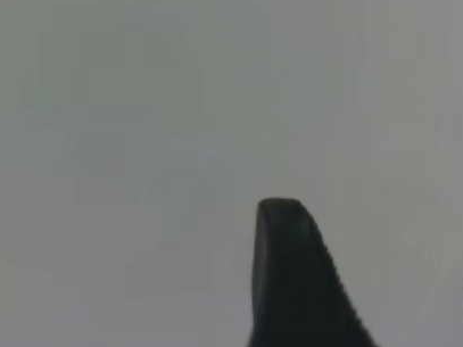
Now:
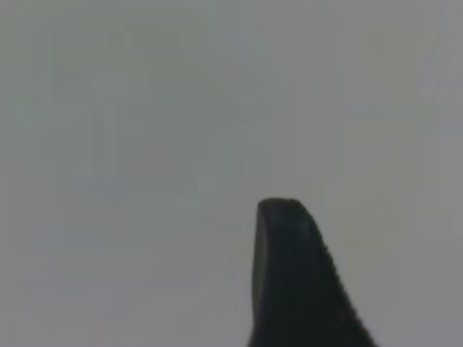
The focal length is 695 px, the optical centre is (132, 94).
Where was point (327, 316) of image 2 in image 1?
on the gripper
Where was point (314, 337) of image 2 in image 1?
on the gripper
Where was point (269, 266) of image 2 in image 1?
on the gripper
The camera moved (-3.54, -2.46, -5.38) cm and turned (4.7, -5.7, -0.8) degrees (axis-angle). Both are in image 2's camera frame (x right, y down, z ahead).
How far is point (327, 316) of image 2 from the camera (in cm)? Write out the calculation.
In image 1: it moves with the camera, so can't triangulate
Estimated depth ≈ 8.7 cm
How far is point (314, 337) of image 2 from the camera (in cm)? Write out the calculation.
In image 1: it moves with the camera, so can't triangulate
Estimated depth ≈ 8.2 cm
